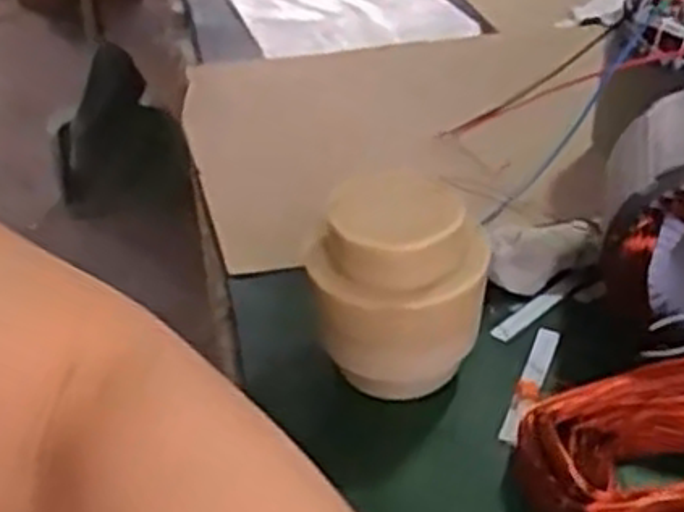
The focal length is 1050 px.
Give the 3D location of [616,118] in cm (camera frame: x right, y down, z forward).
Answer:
(24.0, -12.0, 90.4)

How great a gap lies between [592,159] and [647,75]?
0.15m

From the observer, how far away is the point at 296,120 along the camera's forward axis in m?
1.08

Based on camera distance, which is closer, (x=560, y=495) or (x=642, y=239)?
(x=560, y=495)

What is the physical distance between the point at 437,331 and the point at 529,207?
1.049 feet

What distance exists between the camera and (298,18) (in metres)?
1.23

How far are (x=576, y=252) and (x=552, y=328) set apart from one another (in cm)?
7.0

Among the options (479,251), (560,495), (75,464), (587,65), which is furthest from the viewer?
(587,65)

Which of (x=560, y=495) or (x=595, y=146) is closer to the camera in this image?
(x=560, y=495)

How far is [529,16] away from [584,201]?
426mm

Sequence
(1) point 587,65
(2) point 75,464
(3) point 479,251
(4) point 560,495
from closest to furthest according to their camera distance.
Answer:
(2) point 75,464
(4) point 560,495
(3) point 479,251
(1) point 587,65

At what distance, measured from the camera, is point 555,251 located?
791 millimetres

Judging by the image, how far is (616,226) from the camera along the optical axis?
0.69 meters

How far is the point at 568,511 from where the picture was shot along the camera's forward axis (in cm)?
58.6

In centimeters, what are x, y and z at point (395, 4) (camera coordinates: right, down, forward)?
(6.6, -30.8, 127.3)

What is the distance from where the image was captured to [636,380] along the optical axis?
0.66 meters

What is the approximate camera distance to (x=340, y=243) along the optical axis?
0.65 m

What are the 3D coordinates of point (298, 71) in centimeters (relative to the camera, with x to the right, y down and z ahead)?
(-4.6, -20.1, 114.5)

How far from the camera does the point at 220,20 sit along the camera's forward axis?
122.3 cm

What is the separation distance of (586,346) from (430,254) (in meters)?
0.17

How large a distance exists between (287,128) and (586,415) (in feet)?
1.75

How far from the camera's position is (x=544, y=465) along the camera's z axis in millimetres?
603
